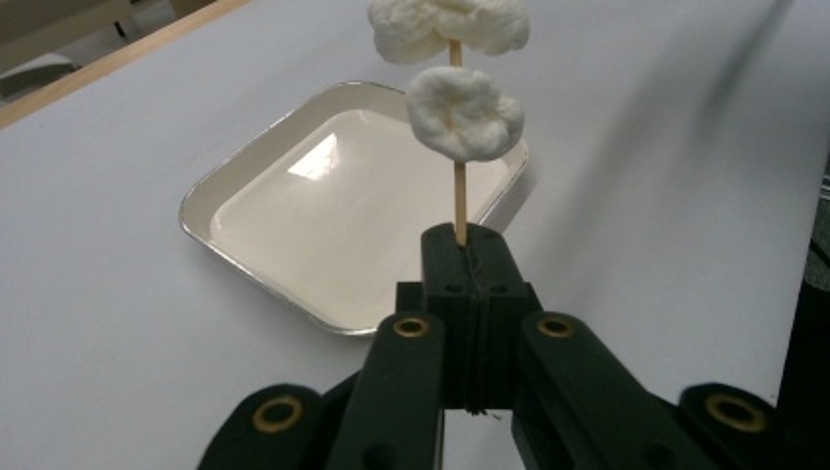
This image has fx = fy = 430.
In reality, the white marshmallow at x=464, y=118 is 1.9 centimeters wide.
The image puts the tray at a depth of 23.8 centimeters.
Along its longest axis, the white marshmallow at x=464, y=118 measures 2.9 centimeters.
